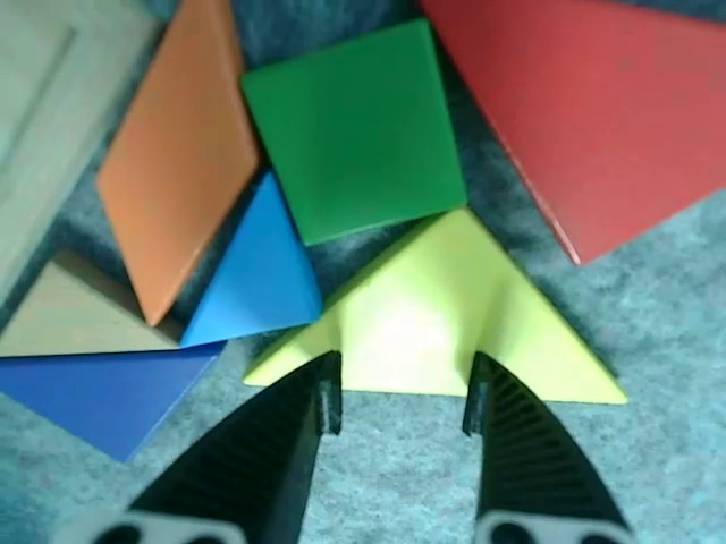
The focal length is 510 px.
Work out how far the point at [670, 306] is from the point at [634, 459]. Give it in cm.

About 5.5 cm.

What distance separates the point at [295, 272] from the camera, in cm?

About 11.7 cm.

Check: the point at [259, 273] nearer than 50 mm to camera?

No.

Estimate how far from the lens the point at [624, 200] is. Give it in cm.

About 9.8 cm.

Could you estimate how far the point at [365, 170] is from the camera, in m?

About 0.097 m.

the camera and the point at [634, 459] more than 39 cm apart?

No.

